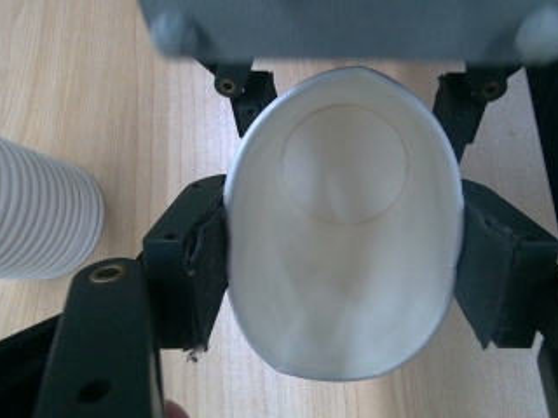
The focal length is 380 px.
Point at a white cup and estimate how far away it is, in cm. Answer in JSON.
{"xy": [21, 201], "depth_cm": 17.7}
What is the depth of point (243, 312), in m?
0.099
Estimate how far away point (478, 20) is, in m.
0.078
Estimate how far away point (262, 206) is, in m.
0.111
